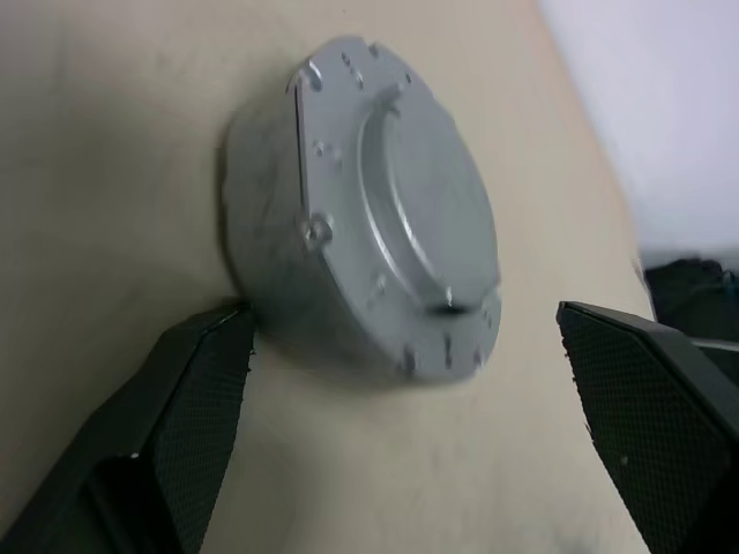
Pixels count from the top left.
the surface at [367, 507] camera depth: 11.7 centimetres
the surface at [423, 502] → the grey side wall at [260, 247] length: 9.4 centimetres
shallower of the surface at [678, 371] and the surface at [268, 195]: the surface at [678, 371]
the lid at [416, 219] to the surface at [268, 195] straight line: 3.2 centimetres
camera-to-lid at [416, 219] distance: 9.9 centimetres
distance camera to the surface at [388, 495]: 12.5 centimetres
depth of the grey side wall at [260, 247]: 9.3 centimetres
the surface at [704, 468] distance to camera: 5.9 centimetres
